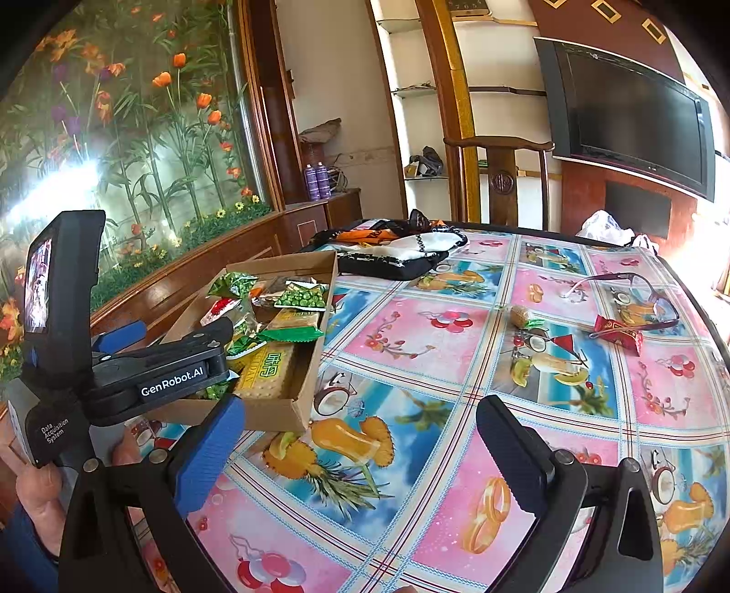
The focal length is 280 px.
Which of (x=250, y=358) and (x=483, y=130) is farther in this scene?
(x=483, y=130)

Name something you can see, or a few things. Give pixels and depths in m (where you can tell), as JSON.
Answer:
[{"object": "small red packet", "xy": [618, 335]}, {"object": "small round wrapped sweet", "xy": [518, 316], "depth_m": 0.261}, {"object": "wooden chair", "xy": [502, 174], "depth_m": 0.905}]

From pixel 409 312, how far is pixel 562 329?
0.18 meters

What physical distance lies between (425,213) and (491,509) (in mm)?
1652

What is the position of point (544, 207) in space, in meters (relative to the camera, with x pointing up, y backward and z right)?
(0.423, -0.869, 0.721)

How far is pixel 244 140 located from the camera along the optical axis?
116.0cm

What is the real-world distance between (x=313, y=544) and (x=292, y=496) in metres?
0.04

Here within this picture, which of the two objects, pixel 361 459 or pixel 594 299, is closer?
pixel 361 459

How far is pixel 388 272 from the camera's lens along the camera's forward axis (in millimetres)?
414

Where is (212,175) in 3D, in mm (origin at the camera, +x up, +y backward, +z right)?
(661, -1076, -702)

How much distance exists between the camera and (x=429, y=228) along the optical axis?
0.49 meters

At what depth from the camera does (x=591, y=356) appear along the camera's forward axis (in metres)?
0.21

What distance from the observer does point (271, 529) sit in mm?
137

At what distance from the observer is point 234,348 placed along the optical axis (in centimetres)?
24.0

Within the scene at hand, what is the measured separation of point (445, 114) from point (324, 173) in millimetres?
759

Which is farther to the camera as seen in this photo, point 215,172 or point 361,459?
point 215,172

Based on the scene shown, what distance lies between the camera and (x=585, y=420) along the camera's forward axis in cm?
15.8

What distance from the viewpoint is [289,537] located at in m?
0.13
